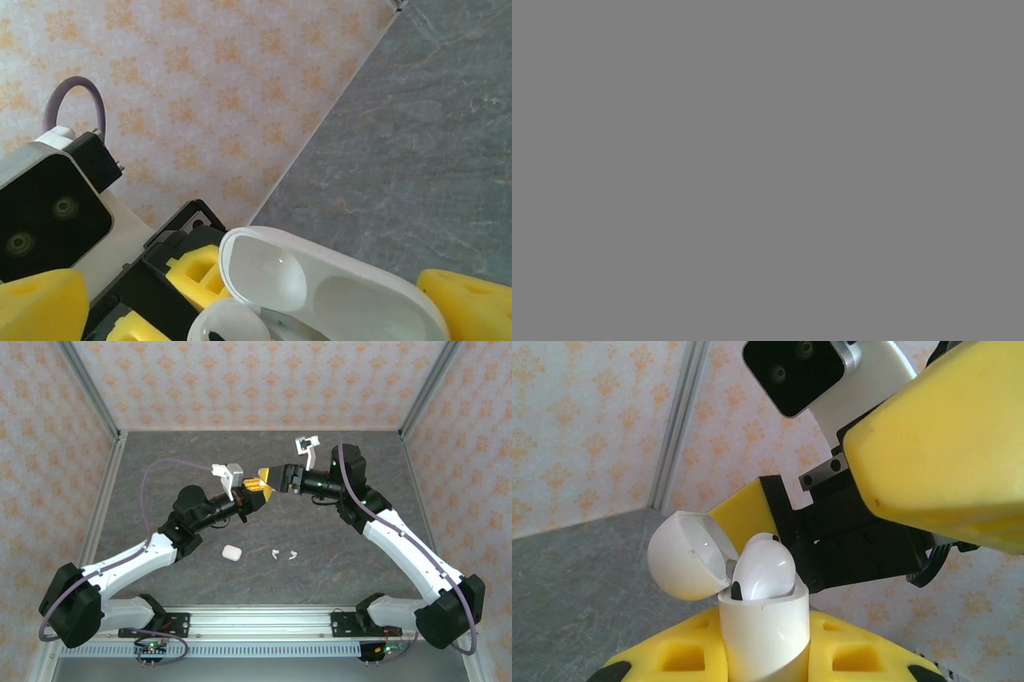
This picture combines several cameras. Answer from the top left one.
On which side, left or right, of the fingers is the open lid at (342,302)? right
